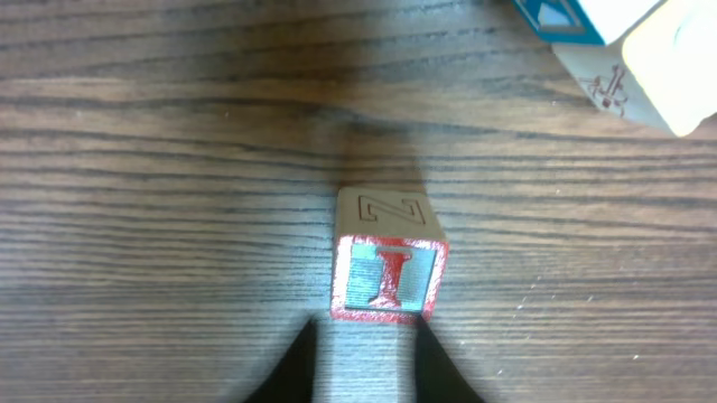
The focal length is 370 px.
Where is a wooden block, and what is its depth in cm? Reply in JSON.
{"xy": [392, 244], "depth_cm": 9.1}
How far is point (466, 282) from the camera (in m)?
0.139
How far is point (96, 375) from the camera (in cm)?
15.4
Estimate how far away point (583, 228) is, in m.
0.130
